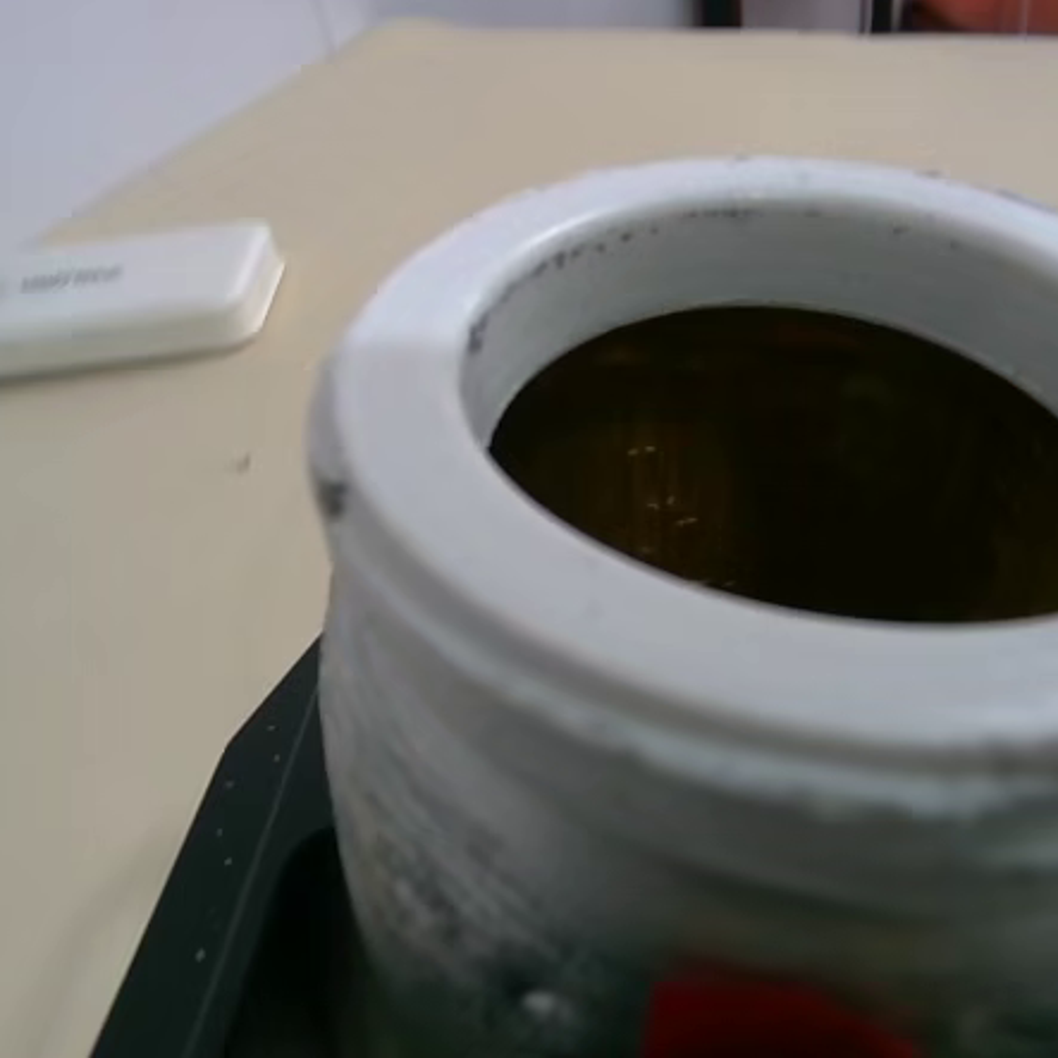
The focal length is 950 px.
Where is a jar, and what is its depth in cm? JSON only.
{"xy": [619, 777], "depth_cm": 5.3}
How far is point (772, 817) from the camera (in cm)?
5.1
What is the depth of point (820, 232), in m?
0.065
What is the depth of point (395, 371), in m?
0.060
